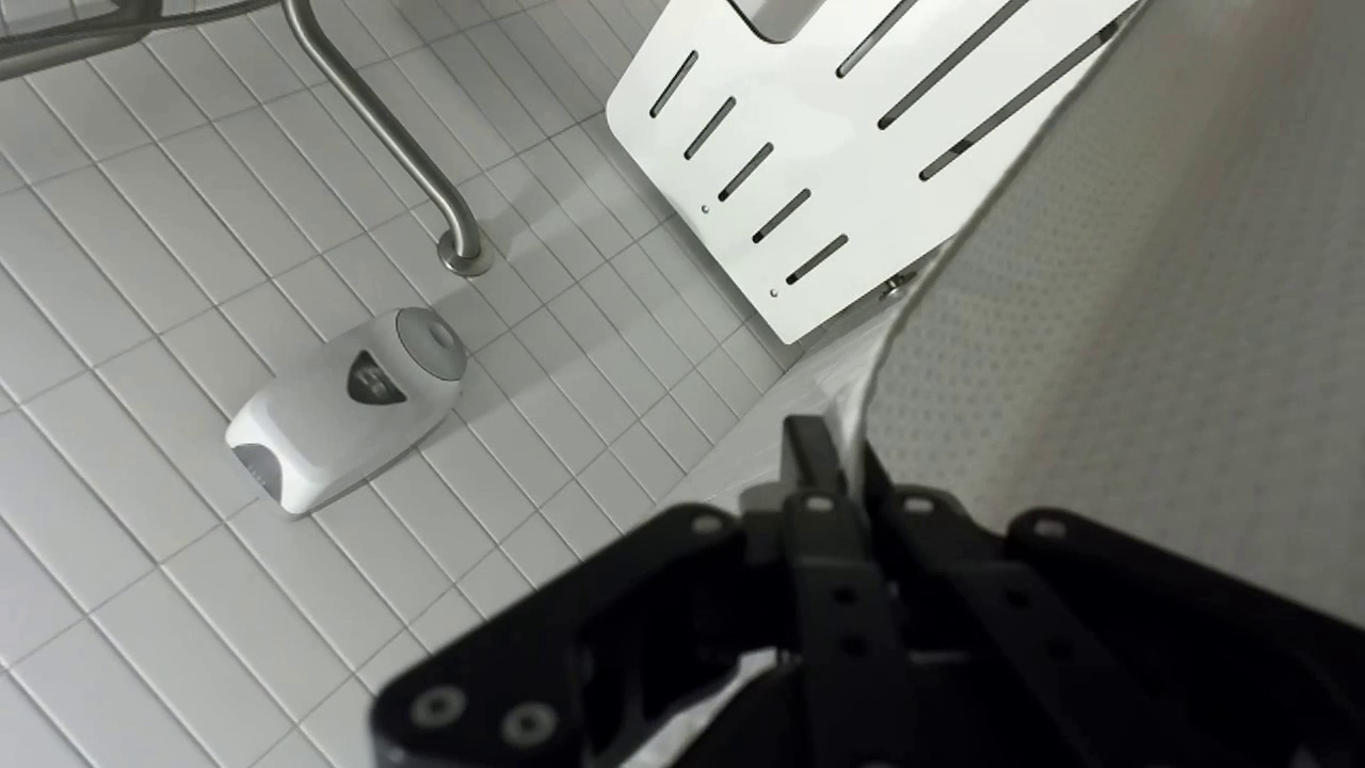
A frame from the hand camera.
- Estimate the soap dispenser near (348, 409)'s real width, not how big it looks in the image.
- 15.2 cm
